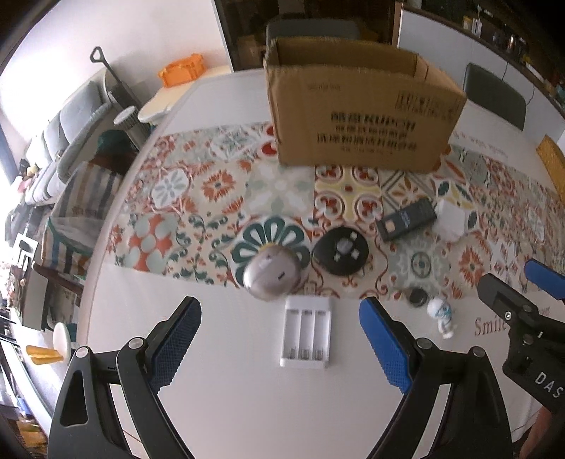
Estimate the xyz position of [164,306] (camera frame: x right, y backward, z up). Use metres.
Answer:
(-0.144, -0.234, -0.082)

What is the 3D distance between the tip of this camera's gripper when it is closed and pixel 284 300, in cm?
9.7

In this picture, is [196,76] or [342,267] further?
[196,76]

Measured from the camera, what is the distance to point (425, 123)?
182mm

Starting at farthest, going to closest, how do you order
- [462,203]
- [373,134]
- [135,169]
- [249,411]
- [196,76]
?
[196,76], [135,169], [462,203], [373,134], [249,411]

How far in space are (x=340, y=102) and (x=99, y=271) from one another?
0.418 metres

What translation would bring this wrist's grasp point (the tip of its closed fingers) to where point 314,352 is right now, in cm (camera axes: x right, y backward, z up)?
(3.4, -6.0, -7.5)

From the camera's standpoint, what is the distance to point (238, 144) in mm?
331

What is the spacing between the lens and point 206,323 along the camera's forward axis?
0.221 metres

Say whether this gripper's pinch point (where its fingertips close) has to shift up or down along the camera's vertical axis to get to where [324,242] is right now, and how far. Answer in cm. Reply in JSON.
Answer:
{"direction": "up", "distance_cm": 3.2}

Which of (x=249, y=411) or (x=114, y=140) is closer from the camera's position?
(x=249, y=411)

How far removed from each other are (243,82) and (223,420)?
0.661 metres

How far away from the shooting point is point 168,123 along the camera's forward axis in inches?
16.00

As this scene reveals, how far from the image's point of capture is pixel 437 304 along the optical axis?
0.175m

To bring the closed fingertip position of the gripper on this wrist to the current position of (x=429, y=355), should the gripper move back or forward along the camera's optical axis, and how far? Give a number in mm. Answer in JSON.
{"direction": "back", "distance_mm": 72}

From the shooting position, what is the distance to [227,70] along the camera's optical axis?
3.409ft

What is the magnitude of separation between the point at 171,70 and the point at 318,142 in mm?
1433

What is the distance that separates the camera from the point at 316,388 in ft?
0.592

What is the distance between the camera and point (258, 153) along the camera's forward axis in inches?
12.43

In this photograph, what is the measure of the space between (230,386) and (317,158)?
295mm

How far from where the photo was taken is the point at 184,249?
0.262 meters

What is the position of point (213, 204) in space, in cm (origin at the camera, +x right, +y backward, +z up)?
(-9.2, -28.5, 4.9)

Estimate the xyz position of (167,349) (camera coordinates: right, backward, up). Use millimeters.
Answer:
(-45, -70, -44)

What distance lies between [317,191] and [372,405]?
265 millimetres

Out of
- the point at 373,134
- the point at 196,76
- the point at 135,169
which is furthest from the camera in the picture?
the point at 196,76

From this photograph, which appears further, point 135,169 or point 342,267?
point 135,169

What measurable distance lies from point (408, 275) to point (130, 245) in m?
0.382
